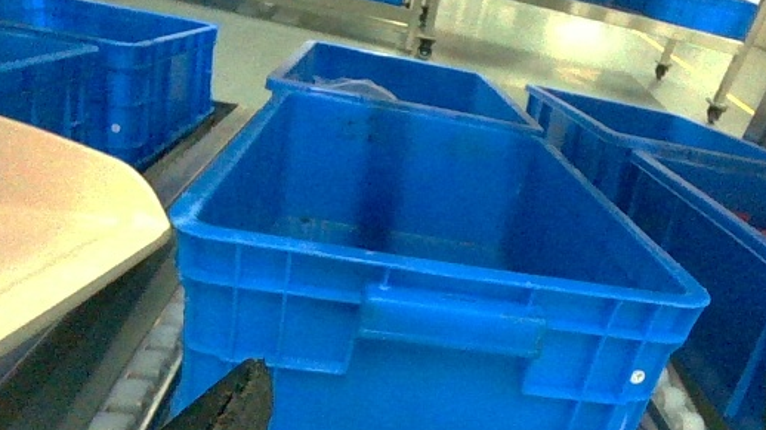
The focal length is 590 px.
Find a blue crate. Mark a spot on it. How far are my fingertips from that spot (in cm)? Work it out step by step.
Where the fingertips would meet: at (497, 358), depth: about 10.1 cm
Blue crate: at (431, 290), depth: about 32.6 cm
Forward = object depth - fingertip depth = 32.6 - 10.1 = 22.5 cm
Right of the fingertips: about -1.7 cm
Down from the fingertips: about 1.3 cm
Total distance = sqrt(forward^2 + right^2 + down^2) = sqrt(22.5^2 + (-1.7)^2 + 1.3^2) = 22.6 cm
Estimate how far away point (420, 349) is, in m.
0.343
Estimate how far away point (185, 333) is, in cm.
33.3
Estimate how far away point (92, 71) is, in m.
0.689
